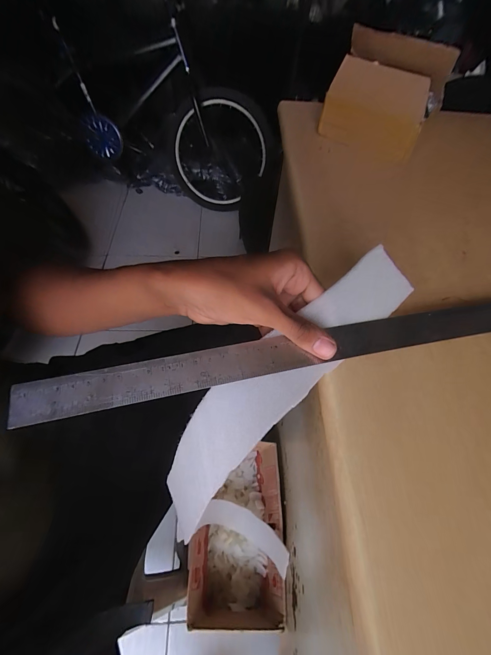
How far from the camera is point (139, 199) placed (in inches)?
62.78

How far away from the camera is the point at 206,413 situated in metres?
0.226

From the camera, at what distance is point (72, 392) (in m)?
0.199

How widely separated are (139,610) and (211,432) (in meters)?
0.243

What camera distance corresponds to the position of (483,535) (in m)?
0.179

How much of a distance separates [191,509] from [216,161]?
148.7 centimetres

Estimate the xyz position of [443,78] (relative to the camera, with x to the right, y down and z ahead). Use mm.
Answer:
(247, -310, 368)

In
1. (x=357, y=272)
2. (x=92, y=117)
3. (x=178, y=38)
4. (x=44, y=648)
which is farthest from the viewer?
(x=92, y=117)

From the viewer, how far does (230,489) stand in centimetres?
67.5

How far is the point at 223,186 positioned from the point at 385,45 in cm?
122.6

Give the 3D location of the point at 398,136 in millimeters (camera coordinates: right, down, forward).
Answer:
(212, -263, 408)

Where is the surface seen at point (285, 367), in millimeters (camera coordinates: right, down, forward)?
(29, 29, 215)

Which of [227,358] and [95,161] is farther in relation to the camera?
[95,161]

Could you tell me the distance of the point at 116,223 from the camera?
171.5cm

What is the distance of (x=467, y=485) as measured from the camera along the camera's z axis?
7.62 inches

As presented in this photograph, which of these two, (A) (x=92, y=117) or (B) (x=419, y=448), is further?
(A) (x=92, y=117)

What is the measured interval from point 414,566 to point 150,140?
174.5 centimetres

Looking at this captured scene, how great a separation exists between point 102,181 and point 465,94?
5.096 ft

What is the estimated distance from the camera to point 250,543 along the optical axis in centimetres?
59.3

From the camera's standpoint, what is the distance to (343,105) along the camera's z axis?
41.6 centimetres

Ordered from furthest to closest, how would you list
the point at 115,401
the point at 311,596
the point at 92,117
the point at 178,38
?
the point at 92,117 → the point at 178,38 → the point at 311,596 → the point at 115,401

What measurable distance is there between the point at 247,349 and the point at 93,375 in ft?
0.359

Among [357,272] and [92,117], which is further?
[92,117]
